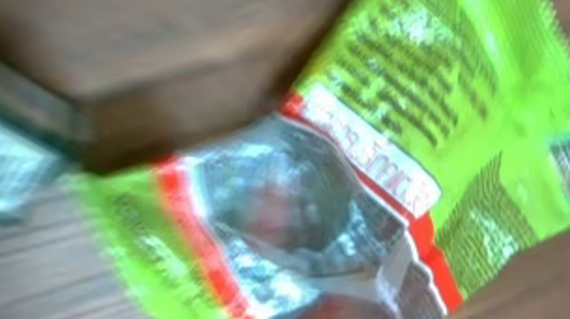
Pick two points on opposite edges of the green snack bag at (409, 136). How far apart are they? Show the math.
Physical span ~ 16.3 cm
Opposite edges: (152, 313), (562, 33)
Apparent span = sqrt((562 - 152)**2 + (313 - 33)**2) = 496 px
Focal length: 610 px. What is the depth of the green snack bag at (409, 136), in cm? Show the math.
Distance from the camera = focal length * physical span / apparent span = 610 * 16.3 / 496 = 20.0 cm
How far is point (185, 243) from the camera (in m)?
0.187
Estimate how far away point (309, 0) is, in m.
0.182
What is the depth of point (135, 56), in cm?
17.6
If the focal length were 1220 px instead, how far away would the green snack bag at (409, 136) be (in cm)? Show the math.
Distance from the camera = focal length * physical span / apparent span = 1220 * 16.3 / 496 = 40.1 cm
